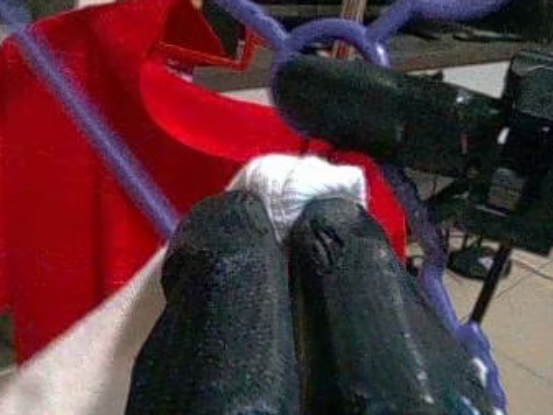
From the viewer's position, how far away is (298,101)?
215 mm

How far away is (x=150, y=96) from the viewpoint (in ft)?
1.516

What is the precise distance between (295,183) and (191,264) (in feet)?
0.088

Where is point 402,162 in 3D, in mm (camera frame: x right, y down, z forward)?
(39, -14, 211)

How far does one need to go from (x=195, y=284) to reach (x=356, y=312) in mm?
17

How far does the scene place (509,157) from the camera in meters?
0.199

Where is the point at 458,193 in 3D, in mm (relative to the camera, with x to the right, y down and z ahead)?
(55, -4, 209)

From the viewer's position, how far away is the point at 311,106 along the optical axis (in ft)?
0.700

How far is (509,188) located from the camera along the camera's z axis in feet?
0.657

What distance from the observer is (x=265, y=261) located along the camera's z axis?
0.076 metres

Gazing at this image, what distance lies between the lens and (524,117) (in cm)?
19.3

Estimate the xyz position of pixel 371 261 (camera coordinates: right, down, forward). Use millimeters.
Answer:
(11, 6, 77)

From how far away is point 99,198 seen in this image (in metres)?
0.519

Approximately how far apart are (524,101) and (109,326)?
134 mm

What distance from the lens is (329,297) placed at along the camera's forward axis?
7.2cm

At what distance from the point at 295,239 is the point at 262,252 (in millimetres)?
13
